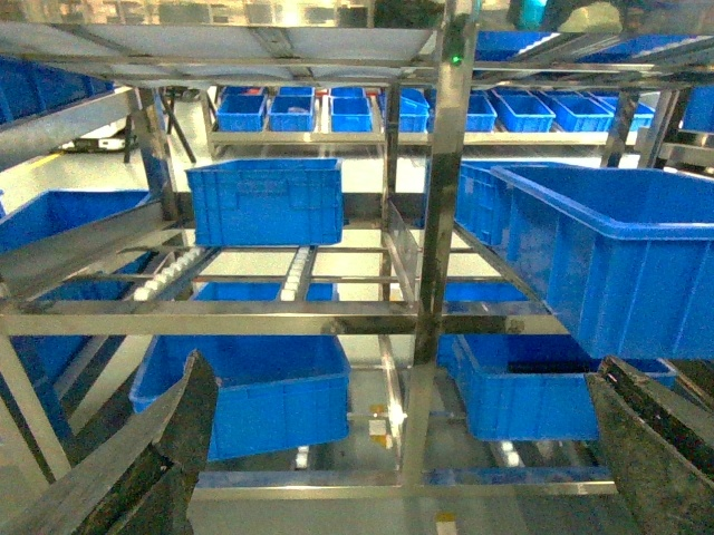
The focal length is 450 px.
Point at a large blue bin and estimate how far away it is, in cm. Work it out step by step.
Location: (249, 201)
Opposite edges: (193, 203), (342, 201)
Span in the image = √((342 - 193)² + (203 - 201)²) = 149 px
Real span ≈ 31.1 cm
Depth = focal length × real span / span in the image = 450 × 31.1 / 149 = 93.9 cm
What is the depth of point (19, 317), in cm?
65.7
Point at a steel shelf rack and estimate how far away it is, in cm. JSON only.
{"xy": [152, 55], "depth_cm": 70.0}
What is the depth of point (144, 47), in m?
0.64
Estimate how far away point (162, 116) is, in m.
1.18
